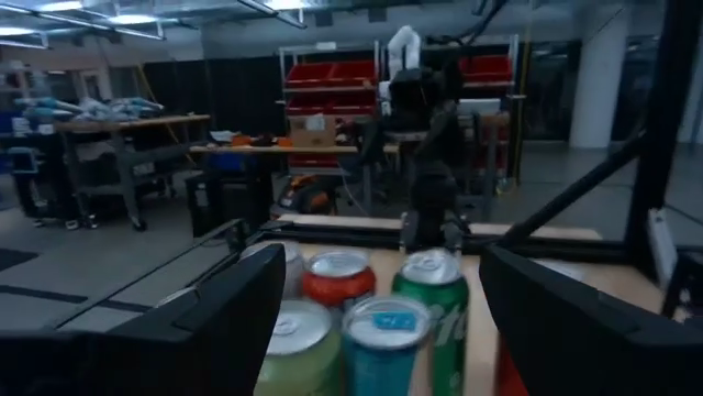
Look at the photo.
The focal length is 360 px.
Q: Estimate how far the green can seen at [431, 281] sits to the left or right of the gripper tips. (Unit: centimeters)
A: right: 4.8 cm
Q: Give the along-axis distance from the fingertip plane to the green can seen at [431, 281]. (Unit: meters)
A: 0.138 m
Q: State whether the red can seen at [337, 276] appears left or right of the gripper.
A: left
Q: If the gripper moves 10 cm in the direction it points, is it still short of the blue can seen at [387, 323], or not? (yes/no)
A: no
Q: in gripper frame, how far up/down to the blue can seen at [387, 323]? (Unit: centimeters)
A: down: 8.0 cm
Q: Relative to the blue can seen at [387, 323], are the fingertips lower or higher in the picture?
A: higher
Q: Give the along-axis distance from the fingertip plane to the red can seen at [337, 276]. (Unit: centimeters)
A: 15.1 cm
